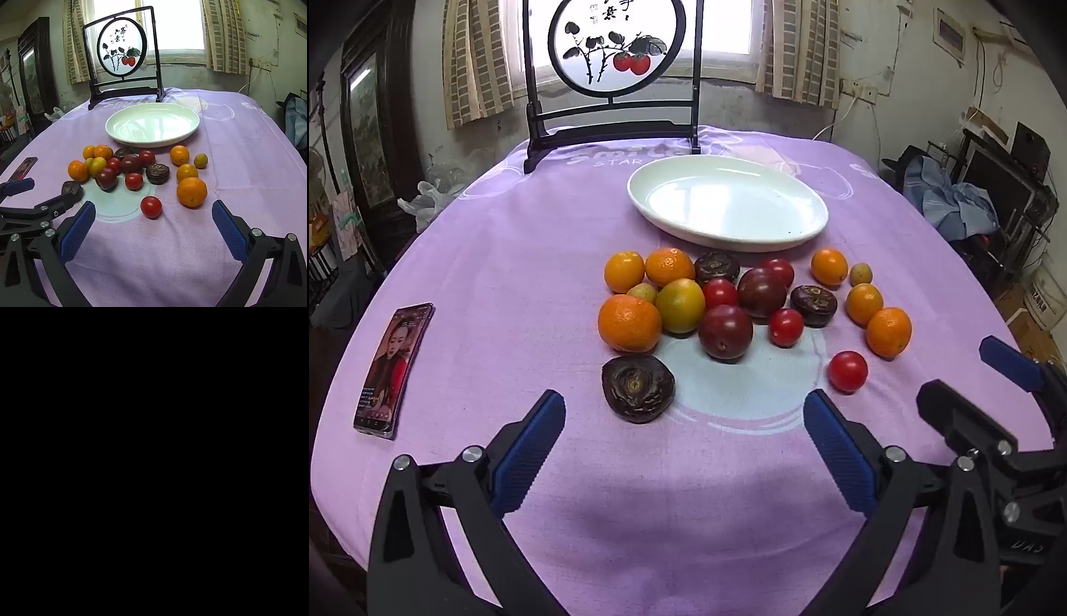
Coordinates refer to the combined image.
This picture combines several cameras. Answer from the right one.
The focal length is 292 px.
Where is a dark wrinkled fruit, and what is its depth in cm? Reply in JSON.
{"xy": [637, 388], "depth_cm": 17.3}
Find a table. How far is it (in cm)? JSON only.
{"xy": [508, 265], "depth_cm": 27.8}
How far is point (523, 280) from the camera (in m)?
0.263
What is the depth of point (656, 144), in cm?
54.0
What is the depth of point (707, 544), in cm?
12.6
